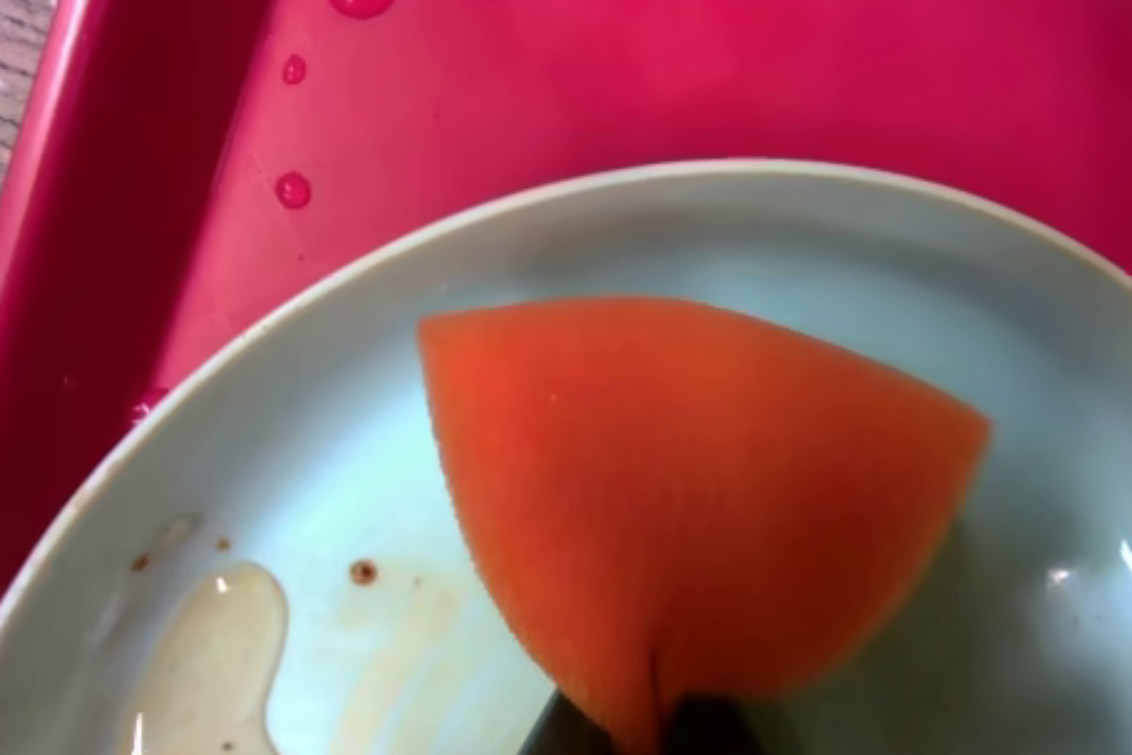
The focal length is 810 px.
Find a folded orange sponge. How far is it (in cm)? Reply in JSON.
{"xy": [698, 492], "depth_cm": 9.3}
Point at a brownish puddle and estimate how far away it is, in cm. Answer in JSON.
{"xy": [227, 704], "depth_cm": 10.2}
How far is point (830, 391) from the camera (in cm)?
10.6
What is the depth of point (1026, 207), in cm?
11.9
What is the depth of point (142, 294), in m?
0.10
